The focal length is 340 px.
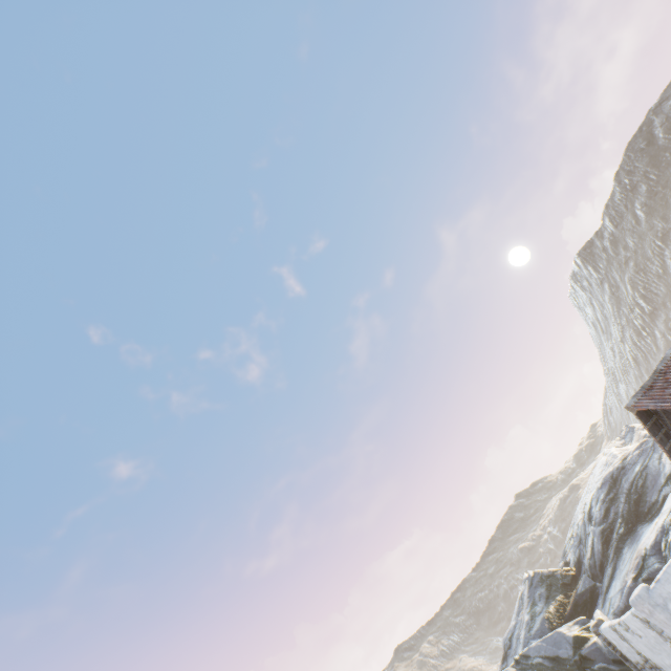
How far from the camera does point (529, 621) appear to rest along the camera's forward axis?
72.4 ft

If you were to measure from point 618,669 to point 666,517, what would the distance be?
7.65 metres

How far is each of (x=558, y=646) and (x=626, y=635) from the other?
6.54 metres

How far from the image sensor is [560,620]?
2162cm

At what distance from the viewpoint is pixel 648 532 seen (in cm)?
1892

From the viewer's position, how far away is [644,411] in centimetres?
1161

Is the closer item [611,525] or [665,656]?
[665,656]

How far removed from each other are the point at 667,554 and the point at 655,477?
7756 millimetres

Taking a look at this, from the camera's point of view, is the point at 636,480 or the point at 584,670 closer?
the point at 584,670

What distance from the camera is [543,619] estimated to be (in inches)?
851

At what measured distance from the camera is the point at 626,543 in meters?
21.1

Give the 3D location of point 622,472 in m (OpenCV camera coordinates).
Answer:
(20.81, 9.93, 24.34)

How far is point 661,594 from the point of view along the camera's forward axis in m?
10.9

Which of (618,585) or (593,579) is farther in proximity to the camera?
(593,579)

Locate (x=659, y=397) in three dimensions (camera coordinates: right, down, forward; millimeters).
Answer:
(10571, 2032, 10930)

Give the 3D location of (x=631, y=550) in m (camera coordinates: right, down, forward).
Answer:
(17.70, 12.87, 20.05)

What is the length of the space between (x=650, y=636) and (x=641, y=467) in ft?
50.8

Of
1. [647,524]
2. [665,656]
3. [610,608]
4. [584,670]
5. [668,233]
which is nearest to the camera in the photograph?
[665,656]

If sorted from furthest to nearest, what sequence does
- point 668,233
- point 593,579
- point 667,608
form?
point 668,233 > point 593,579 > point 667,608

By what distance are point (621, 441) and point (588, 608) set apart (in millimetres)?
12939

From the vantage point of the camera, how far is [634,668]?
13.8 meters

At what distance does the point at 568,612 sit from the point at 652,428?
59.8 feet

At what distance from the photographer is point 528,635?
21.3 meters
